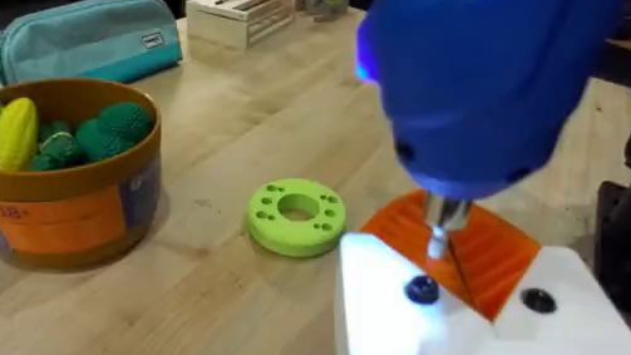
(1) The surface at <425, 92> or the surface at <24, 221>: which one is farther away from the camera?
Solution: the surface at <24, 221>
(2) Distance, the surface at <24, 221> to the surface at <433, 307>?
Solution: roughly 313 mm
(3) Which is closest to the camera between the surface at <466, 92> and the surface at <102, 200>?
Solution: the surface at <466, 92>
(4) Can you tell how far the surface at <433, 307> is from the camera?
Solution: roughly 88 mm
